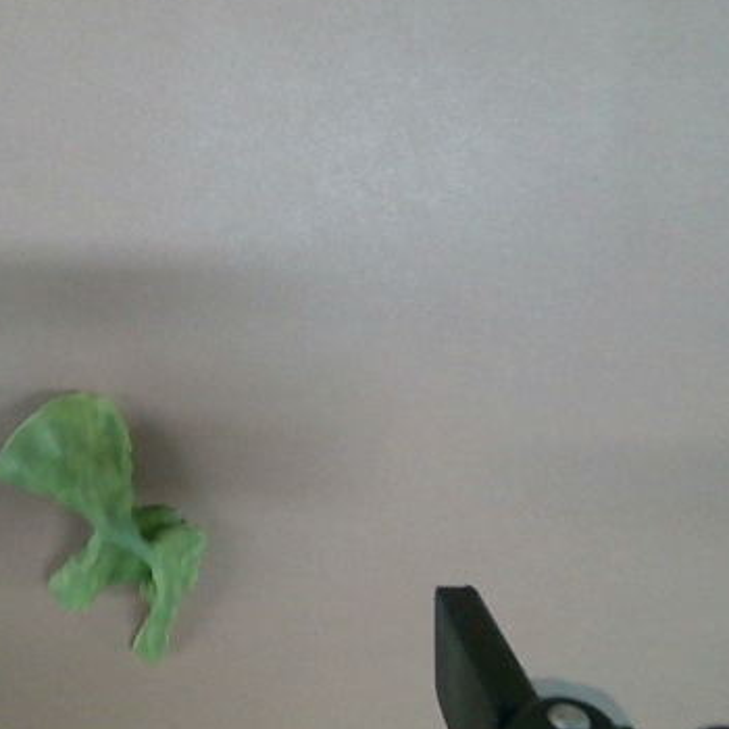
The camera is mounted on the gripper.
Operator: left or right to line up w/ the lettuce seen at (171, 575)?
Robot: Left.
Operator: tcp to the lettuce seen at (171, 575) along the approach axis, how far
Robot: Around 18.5 centimeters.
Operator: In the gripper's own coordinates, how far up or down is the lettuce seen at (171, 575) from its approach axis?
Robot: 8.2 centimeters down.
